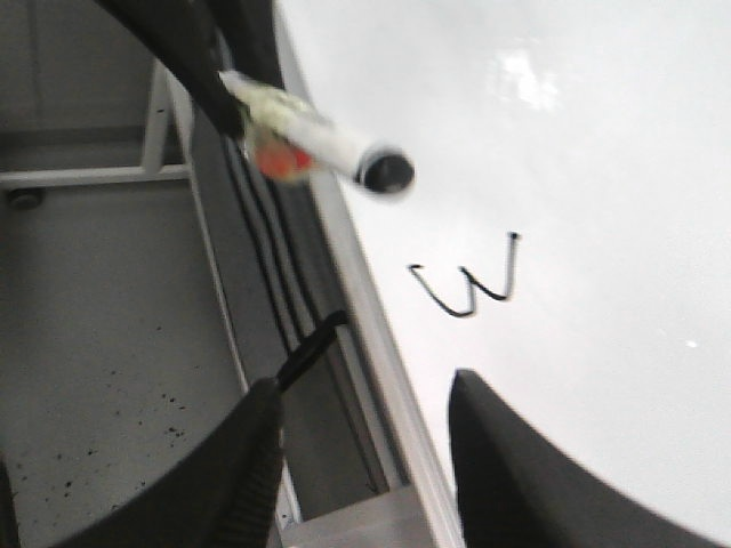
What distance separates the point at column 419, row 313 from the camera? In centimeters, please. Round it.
33
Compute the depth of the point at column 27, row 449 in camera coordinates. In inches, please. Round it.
37
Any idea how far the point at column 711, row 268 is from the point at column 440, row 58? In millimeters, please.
193
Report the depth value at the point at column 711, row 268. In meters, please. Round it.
0.26
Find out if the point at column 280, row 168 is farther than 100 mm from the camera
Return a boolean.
true
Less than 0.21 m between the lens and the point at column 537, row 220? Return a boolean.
false
